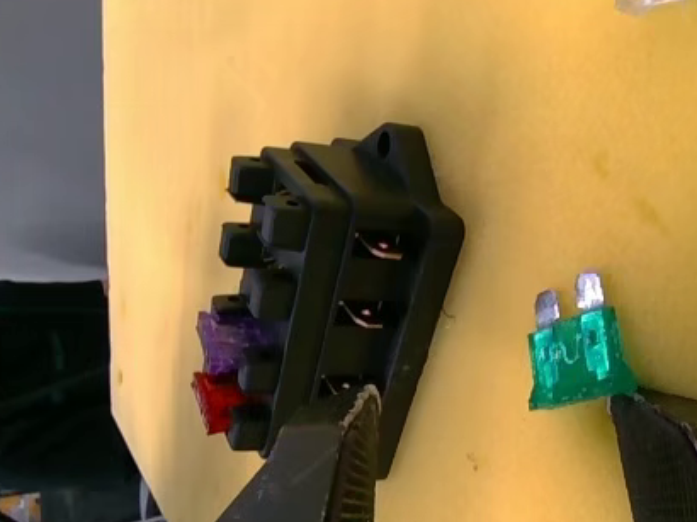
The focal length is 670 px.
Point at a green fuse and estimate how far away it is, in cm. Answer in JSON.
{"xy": [575, 366], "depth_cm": 9.9}
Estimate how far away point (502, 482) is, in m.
0.118
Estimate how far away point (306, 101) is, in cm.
18.3
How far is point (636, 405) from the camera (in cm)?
8.8
